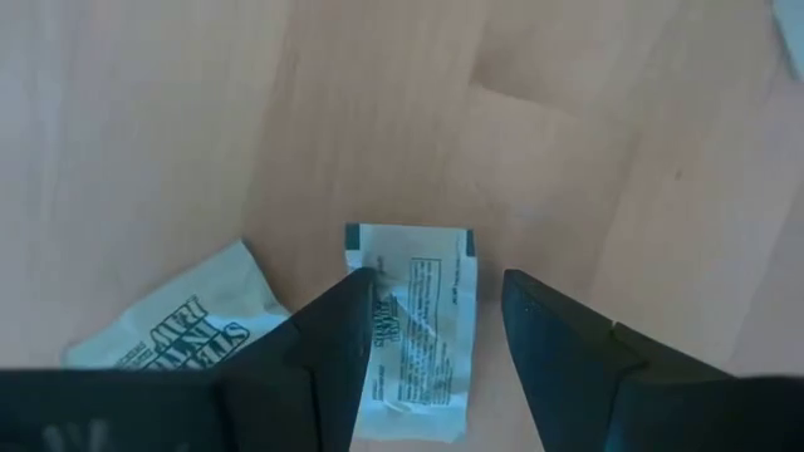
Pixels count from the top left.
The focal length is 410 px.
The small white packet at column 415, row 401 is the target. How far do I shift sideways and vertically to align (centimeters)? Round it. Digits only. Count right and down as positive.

-1, 3

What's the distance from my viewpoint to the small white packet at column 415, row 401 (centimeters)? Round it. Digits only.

11

